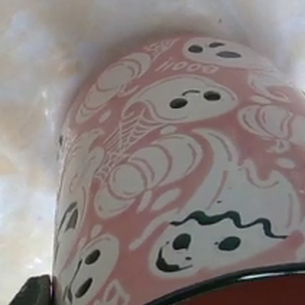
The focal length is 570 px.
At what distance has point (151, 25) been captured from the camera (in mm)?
191

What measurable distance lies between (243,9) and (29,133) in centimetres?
8.2

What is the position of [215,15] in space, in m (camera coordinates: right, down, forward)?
(0.020, -0.044, 0.194)

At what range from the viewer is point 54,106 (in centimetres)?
19.7

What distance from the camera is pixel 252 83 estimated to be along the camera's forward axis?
0.154 m

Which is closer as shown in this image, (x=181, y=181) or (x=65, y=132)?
(x=181, y=181)

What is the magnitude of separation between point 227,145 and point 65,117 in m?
0.086

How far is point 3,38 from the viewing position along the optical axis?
0.182 metres

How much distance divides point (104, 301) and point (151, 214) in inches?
0.82

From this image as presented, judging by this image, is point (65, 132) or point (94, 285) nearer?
point (94, 285)

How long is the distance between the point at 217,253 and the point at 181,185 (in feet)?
0.073

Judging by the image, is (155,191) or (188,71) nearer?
(155,191)

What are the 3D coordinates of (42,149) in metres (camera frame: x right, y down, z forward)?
(-0.040, -0.001, 0.205)

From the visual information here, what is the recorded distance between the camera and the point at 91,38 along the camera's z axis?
0.188 metres

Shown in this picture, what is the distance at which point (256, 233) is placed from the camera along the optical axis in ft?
0.328

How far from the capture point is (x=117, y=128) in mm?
149

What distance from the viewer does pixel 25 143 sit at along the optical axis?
0.202 meters
